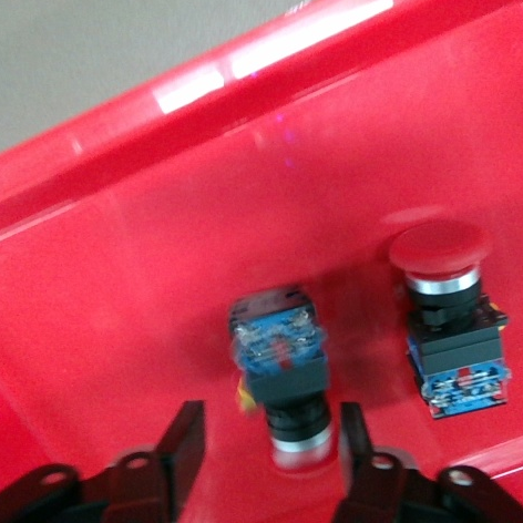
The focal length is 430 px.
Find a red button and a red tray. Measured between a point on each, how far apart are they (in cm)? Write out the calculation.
Red button: pixel (441, 246), depth ≈ 17.0 cm
Red tray: pixel (270, 163), depth ≈ 17.3 cm
Difference in the image plane ≈ 7.6 cm
Depth difference = 17.3 - 17.0 = 0.3 cm
Distance = √(difference in the image plane² + depth difference²) = √(7.6² + 0.3²) = 7.6 cm
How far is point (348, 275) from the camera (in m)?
0.191
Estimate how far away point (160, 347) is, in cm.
20.1
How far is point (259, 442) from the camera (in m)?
0.220
